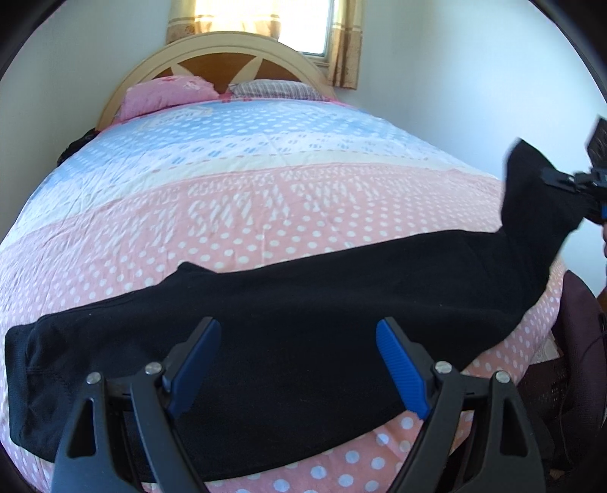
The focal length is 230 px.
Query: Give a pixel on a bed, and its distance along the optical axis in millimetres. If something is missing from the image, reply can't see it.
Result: [266, 182], 341 millimetres
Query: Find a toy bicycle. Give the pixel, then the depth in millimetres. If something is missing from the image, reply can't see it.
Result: can't see it
